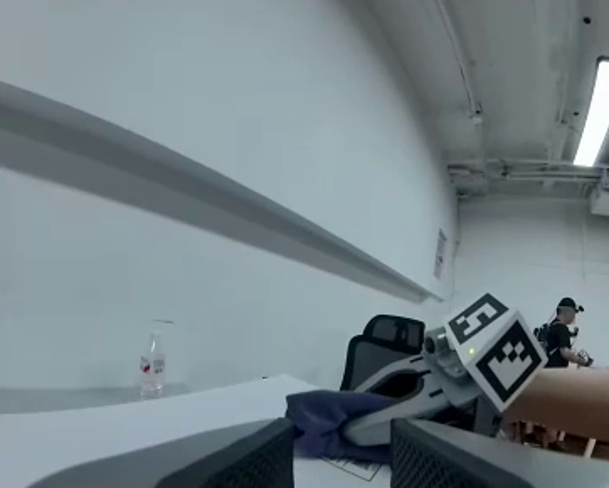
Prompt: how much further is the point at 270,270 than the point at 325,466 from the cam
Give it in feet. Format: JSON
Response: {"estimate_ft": 3.1}

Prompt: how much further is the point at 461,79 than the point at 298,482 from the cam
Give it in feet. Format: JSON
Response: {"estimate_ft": 5.2}

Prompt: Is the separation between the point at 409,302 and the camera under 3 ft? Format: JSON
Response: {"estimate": false}

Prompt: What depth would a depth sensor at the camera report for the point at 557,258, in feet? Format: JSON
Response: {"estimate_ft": 7.5}

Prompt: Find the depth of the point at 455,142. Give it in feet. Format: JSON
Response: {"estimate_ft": 7.9}

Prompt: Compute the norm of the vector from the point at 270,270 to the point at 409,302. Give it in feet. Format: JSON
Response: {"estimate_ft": 5.6}

